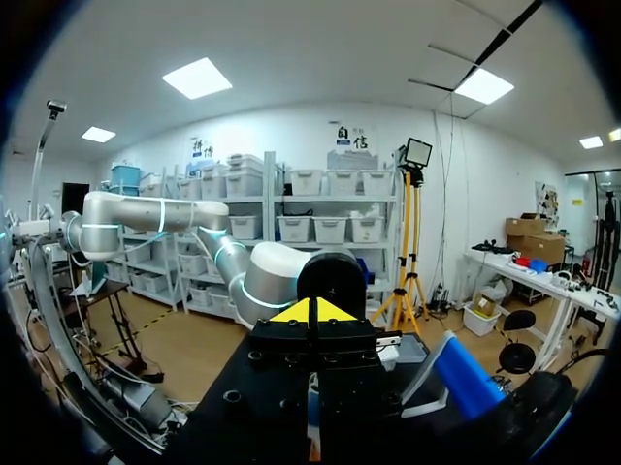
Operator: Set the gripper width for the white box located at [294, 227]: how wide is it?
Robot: 25.6 centimetres
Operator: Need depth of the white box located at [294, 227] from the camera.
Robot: 176.9 centimetres
